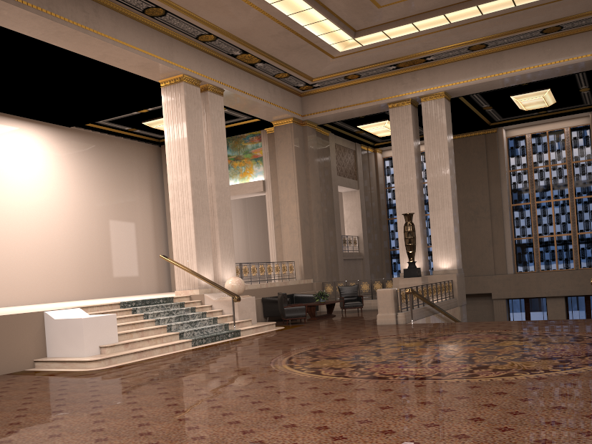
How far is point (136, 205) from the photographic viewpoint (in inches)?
865

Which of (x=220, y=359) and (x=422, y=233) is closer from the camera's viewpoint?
(x=220, y=359)

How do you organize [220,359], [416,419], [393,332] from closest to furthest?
[416,419], [220,359], [393,332]

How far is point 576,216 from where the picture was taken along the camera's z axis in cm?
2422

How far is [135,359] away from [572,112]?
1924 centimetres

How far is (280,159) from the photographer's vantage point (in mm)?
20926

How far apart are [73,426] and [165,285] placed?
17287mm

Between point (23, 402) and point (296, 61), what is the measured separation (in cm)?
1337

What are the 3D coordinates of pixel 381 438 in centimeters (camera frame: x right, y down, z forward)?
(65, 164, 467)

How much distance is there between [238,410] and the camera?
236 inches

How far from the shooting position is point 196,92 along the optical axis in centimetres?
1614

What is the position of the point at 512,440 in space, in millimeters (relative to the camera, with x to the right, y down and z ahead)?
(1535, 1546, 4405)

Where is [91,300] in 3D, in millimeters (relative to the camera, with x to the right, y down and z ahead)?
(-5854, 2242, 17771)

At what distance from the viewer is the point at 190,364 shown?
31.8ft

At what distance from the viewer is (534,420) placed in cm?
492

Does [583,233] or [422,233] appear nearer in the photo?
[422,233]

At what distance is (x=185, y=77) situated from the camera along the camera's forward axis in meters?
15.7

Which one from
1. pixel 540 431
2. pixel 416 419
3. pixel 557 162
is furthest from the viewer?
pixel 557 162

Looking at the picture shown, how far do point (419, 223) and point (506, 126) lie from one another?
7888mm

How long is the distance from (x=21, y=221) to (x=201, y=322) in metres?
7.30

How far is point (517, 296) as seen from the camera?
79.0 feet

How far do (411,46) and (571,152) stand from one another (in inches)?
390

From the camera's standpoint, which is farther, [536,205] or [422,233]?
[536,205]
